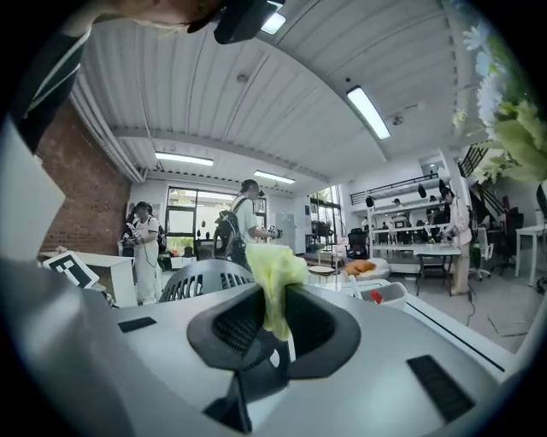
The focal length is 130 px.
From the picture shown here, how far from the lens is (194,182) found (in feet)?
11.741

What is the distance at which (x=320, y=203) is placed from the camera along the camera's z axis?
5.411 metres

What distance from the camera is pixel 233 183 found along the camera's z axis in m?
4.243

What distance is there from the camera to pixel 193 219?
374.1 cm

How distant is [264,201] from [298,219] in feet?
5.142

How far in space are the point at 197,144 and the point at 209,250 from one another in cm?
197.0

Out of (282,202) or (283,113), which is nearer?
(283,113)

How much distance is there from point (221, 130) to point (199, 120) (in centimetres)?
42.8

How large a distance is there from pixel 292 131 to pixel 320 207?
154.11 inches

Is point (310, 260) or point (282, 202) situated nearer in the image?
point (310, 260)

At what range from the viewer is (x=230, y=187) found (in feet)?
14.268

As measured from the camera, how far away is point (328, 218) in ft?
18.557

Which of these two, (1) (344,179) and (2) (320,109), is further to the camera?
(1) (344,179)

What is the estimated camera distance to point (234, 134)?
6.981 ft

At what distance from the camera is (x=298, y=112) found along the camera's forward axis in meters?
1.681

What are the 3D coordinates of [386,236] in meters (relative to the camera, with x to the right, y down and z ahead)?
(3.113, 0.500, 2.957)

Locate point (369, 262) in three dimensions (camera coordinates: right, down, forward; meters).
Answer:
(1.919, 0.890, 2.233)

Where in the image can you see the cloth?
(273, 277)
